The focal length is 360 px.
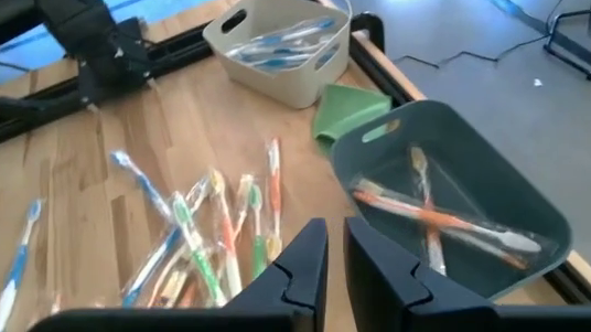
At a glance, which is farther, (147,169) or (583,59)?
(583,59)

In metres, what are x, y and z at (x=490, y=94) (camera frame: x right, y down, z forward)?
(0.850, -0.313, 1.526)

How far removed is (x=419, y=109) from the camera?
38.5 centimetres

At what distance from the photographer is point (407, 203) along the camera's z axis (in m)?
0.377

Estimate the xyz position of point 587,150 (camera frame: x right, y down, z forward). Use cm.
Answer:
(109.4, -5.8, 129.2)

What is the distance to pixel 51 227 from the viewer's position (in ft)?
1.569

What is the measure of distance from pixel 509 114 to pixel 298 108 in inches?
50.95

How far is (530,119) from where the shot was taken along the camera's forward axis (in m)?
1.414

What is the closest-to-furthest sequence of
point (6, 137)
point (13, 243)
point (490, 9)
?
point (13, 243), point (6, 137), point (490, 9)

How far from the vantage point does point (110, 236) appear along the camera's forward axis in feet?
1.488

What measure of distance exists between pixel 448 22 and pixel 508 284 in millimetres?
1875

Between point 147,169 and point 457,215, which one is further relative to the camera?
point 147,169

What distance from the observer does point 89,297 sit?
410 mm

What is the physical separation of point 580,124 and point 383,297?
1.714m

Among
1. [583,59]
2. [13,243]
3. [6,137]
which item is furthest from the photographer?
[583,59]

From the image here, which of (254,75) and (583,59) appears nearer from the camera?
(254,75)

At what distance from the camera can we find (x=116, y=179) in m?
0.508

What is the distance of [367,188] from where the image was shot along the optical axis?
1.314ft

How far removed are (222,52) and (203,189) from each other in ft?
0.695

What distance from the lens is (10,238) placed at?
1.577 feet

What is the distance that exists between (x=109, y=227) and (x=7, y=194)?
0.660 ft

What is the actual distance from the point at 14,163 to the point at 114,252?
0.904 ft

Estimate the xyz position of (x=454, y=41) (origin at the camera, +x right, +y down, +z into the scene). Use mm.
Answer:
(802, -626, 1765)
